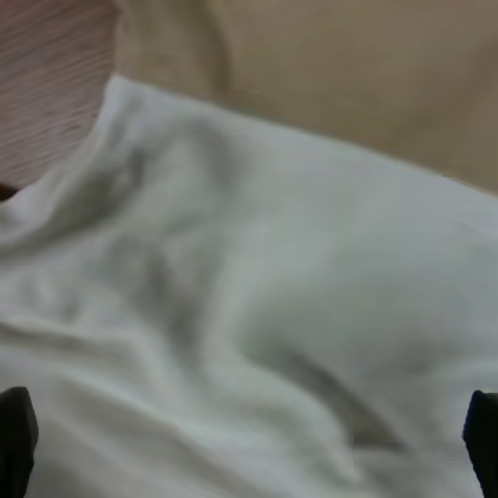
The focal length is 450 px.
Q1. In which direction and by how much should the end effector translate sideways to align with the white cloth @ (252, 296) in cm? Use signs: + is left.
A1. 0.3

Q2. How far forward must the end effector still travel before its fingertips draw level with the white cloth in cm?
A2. 4.4

